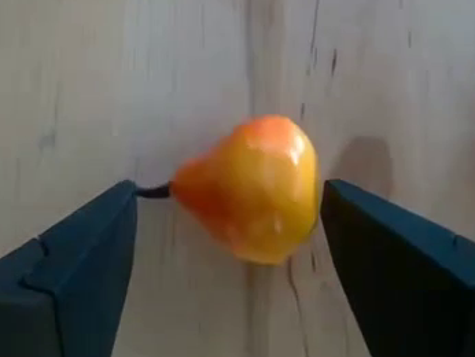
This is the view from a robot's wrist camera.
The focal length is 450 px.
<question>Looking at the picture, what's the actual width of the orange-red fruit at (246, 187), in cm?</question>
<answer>3.0cm.</answer>
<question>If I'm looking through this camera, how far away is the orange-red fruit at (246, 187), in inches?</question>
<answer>3.7in.</answer>
